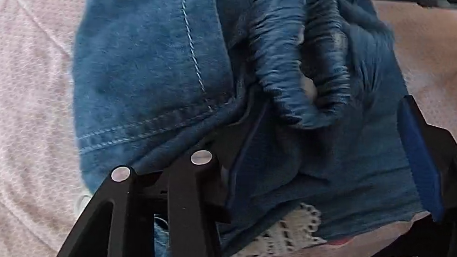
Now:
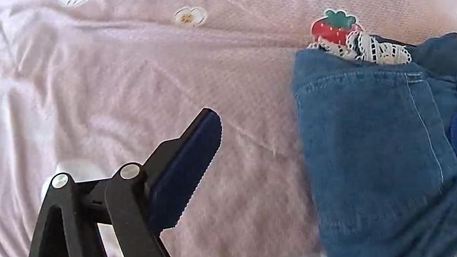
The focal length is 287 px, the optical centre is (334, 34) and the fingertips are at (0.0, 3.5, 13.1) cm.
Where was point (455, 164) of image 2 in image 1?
[225, 65]
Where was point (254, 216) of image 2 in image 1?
[50, 135]
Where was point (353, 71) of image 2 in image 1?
out of view
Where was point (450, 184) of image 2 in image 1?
[225, 98]
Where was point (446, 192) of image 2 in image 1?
[219, 110]
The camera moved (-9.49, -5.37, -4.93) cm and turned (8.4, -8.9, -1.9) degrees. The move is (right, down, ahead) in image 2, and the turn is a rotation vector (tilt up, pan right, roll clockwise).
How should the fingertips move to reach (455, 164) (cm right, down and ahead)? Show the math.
In image 1: (225, 65)
Lens distortion: too large to triangulate
Estimated depth ~ 15.7 cm
Right of the camera ~ 7.7 cm
Down from the camera ~ 8.2 cm
Offset = (right, down, depth) - fingertips = (7.7, 8.2, 15.7) - (0.0, 3.5, 13.1) = (7.7, 4.7, 2.6) cm
If I closed now, would that point be between the fingertips? no
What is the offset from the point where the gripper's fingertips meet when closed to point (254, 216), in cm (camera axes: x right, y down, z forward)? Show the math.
In image 1: (50, 135)
Lens distortion: too large to triangulate
Estimated depth ~ 15.6 cm
Right of the camera ~ -5.3 cm
Down from the camera ~ 12.0 cm
Offset = (right, down, depth) - fingertips = (-5.3, 12.0, 15.6) - (0.0, 3.5, 13.1) = (-5.3, 8.5, 2.5) cm
If I closed now, would that point be between the fingertips? no
